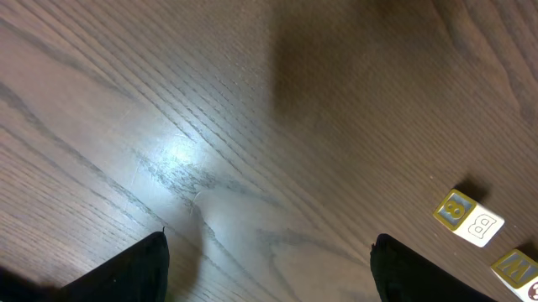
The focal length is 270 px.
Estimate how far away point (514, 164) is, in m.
0.231
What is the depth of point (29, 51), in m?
0.192
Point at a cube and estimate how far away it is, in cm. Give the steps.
Pixel: (473, 222)
Endpoints: (457, 235), (477, 203)
Size in pixels = √((477 - 457)² + (235 - 203)²) = 38 px
Physical size ≈ 2.9 cm
Depth = focal length × physical size / size in pixels = 270 × 2.9 / 38 = 20.6 cm
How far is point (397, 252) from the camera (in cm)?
7.9
